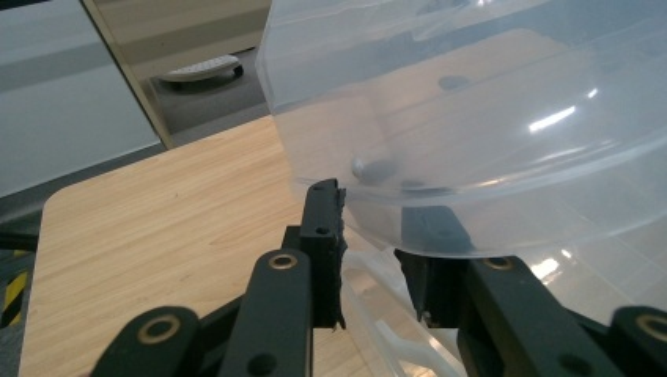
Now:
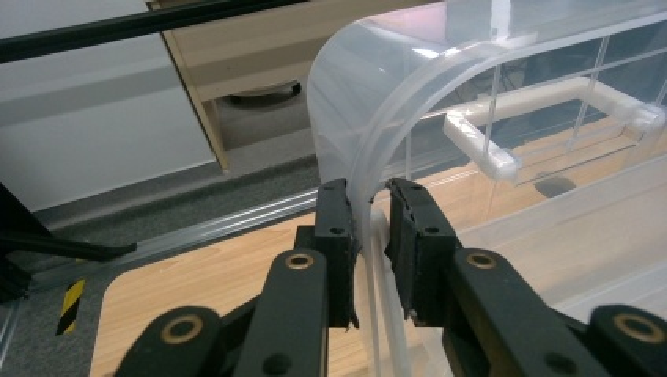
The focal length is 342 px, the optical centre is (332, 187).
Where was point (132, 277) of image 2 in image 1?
[72, 190]
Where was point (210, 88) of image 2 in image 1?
[146, 66]
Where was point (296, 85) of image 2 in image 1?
[237, 68]
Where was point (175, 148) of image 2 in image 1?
[115, 131]
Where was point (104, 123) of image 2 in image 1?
[31, 107]
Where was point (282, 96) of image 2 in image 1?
[224, 79]
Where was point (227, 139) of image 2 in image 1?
[171, 123]
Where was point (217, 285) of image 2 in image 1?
[157, 184]
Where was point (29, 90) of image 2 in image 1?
out of view
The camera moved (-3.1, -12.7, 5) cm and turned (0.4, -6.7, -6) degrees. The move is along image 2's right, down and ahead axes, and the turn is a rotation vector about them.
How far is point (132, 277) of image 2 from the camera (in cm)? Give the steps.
In image 1: (72, 190)
Lens distortion: small
Without the rotation = (72, 190) rotated by (-0.4, 6.7, 6) degrees = (131, 169)
Disparity in y = 169 - 277 = -108 px
Pixels from centre = 169 - 187 = -18 px
Depth = (focal length * move down - pixels from centre * move ahead) / disparity = (342 * (-12.7) - (-18) * 5) / (-108) = (-4343.4 - (-90)) / (-108) = -4253.4 / (-108) = 39.4 cm
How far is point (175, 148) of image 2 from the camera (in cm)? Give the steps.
In image 1: (115, 131)
Lens distortion: small
Without the rotation = (115, 131) rotated by (-0.4, 6.7, 6) degrees = (174, 118)
Disparity in y = 118 - 148 = -30 px
Pixels from centre = 118 - 187 = -69 px
Depth = (focal length * move down - pixels from centre * move ahead) / disparity = (342 * (-12.7) - (-69) * 5) / (-30) = (-4343.4 - (-345)) / (-30) = -3998.4 / (-30) = 133.3 cm
